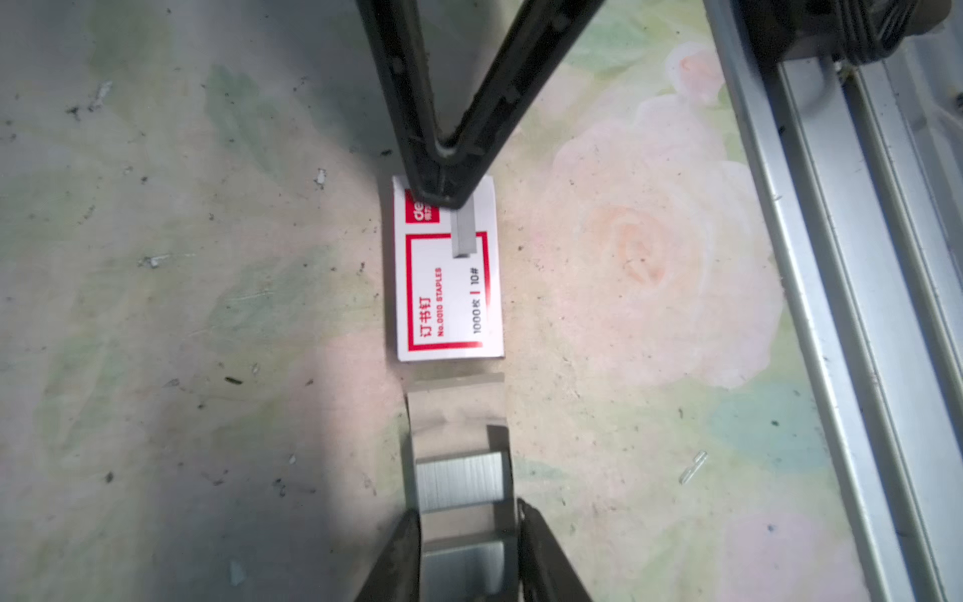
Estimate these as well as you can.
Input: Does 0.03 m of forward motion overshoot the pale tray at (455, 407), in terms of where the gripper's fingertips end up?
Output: Yes
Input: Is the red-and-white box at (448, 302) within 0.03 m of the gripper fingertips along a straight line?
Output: No
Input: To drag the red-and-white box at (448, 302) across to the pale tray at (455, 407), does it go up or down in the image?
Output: Down
